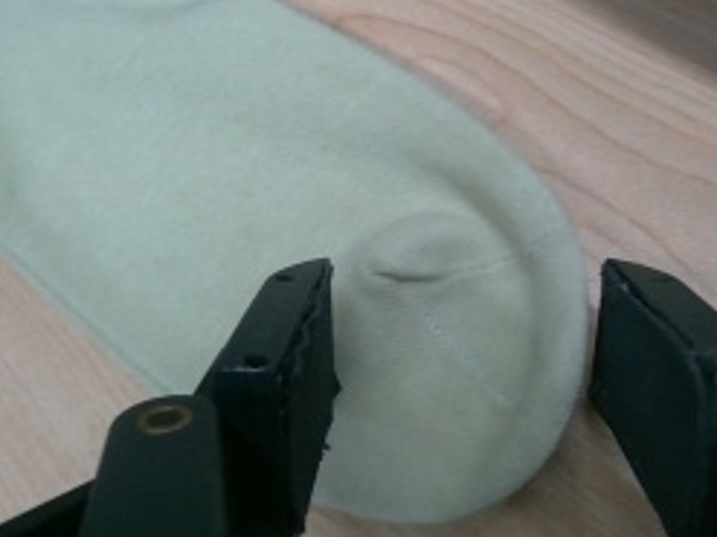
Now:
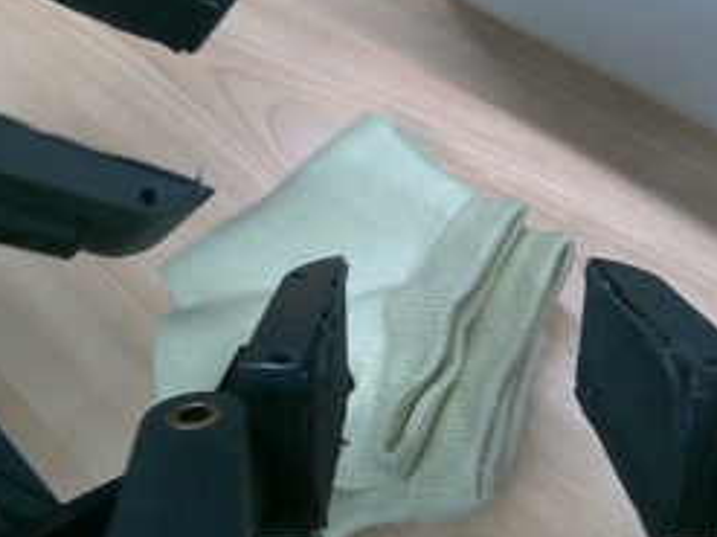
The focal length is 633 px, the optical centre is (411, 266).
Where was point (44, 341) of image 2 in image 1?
out of view
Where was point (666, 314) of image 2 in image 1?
on the gripper
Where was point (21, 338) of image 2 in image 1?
out of view
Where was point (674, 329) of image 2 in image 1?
on the gripper
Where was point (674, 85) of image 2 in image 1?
out of view
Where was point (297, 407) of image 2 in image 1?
on the gripper
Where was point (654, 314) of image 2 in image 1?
on the gripper
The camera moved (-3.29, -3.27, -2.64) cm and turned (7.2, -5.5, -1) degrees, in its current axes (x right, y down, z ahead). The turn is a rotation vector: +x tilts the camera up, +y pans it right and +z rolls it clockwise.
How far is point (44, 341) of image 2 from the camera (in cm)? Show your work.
Match in image 1: out of view, so can't triangulate
Depth: about 19.3 cm
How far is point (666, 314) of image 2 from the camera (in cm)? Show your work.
Match in image 1: it moves with the camera, so can't triangulate
Depth: about 7.7 cm
